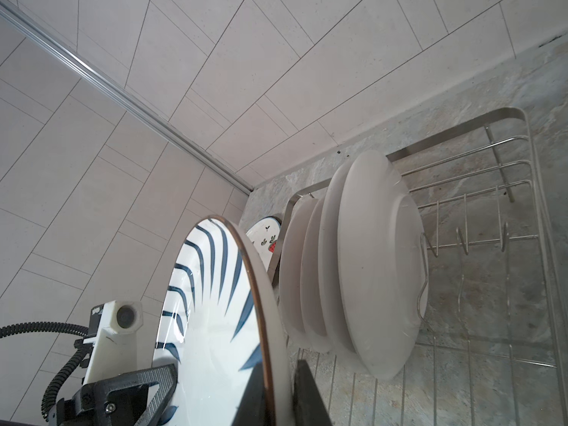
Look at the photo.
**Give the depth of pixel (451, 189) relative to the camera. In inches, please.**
14 inches

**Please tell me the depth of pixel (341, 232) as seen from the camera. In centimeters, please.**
18 centimeters

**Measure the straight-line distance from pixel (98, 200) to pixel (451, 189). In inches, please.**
31 inches

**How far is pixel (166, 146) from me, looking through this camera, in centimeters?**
79 centimeters

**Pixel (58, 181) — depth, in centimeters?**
62 centimeters

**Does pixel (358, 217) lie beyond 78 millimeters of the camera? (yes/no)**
yes

